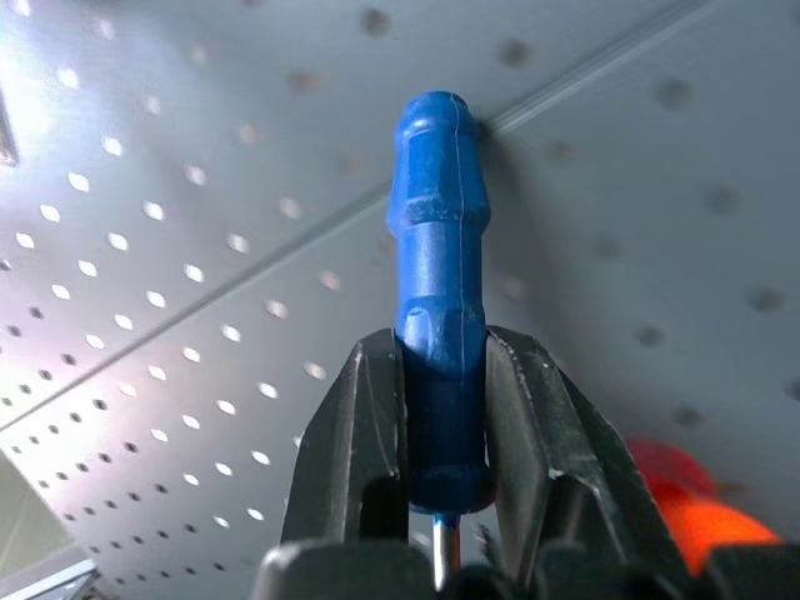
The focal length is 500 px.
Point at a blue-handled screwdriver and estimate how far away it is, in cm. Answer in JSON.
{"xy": [439, 249], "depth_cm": 9.4}
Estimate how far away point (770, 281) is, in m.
0.104
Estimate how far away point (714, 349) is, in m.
0.114
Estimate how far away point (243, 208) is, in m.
0.151
